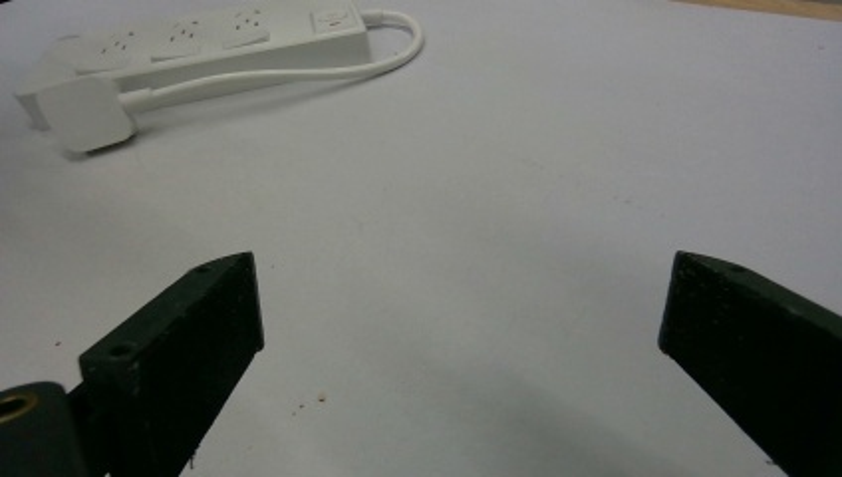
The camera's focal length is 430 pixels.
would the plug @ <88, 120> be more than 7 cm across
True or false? False
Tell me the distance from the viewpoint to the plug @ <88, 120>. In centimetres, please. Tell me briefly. 23.7 cm, roughly.
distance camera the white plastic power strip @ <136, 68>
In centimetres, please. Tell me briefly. The depth is 26.1 cm.
